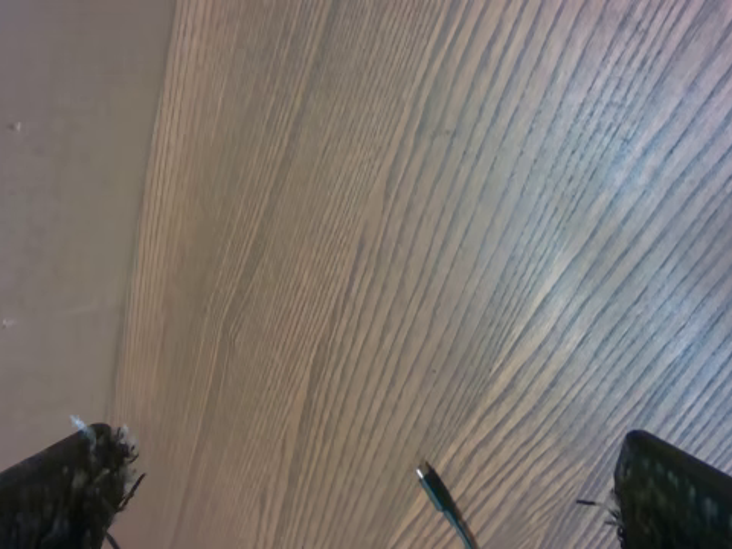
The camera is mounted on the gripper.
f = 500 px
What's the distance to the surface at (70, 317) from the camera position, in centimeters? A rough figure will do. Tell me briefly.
Along the camera's viewing axis, the surface at (70, 317) is 51 cm out.
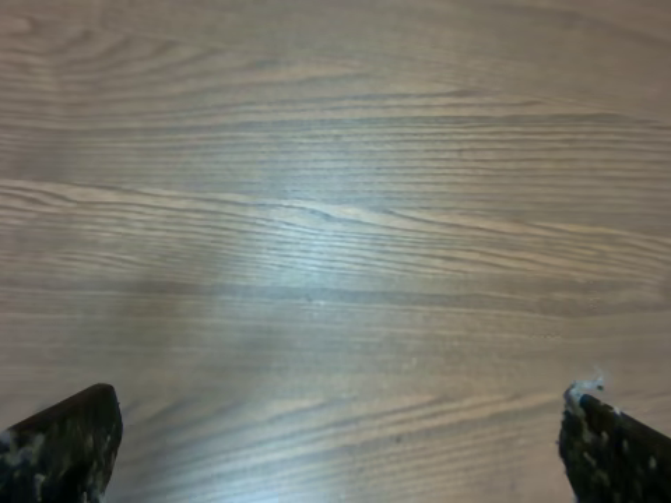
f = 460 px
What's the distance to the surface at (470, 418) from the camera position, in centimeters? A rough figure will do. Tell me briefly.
Along the camera's viewing axis, the surface at (470, 418) is 41 cm out.
